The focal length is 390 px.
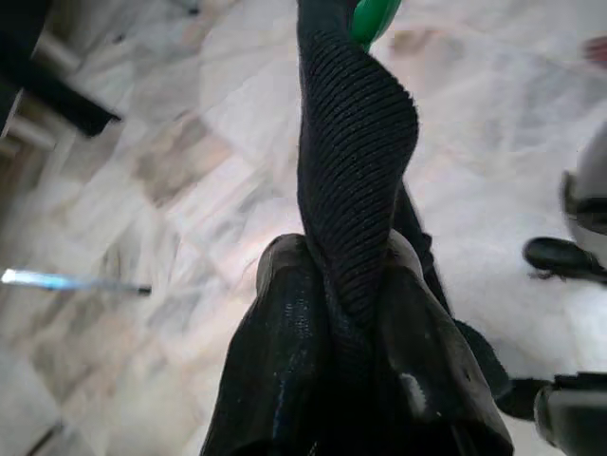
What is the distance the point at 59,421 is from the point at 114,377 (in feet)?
0.643

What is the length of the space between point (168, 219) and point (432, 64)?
0.826m

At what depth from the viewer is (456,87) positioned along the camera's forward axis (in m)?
0.926

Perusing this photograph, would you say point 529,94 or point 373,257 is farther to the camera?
point 529,94

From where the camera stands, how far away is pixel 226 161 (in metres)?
1.086

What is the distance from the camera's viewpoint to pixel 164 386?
93.0 cm

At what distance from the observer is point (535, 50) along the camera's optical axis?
89.5 cm

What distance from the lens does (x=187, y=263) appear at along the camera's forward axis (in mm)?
1027

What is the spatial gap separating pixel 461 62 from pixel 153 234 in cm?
94.4

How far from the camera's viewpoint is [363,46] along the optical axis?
7.5 centimetres

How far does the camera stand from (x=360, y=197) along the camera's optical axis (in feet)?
0.204

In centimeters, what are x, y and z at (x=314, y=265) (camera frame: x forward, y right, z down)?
(6.6, 0.1, 0.7)

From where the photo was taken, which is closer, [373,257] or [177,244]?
[373,257]

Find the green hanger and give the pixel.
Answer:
(375, 18)

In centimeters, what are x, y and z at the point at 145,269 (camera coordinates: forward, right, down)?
(107.2, -45.4, 12.1)

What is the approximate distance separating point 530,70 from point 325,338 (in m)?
1.046

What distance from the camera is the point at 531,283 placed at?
0.728 metres

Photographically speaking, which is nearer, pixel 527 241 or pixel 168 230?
pixel 527 241
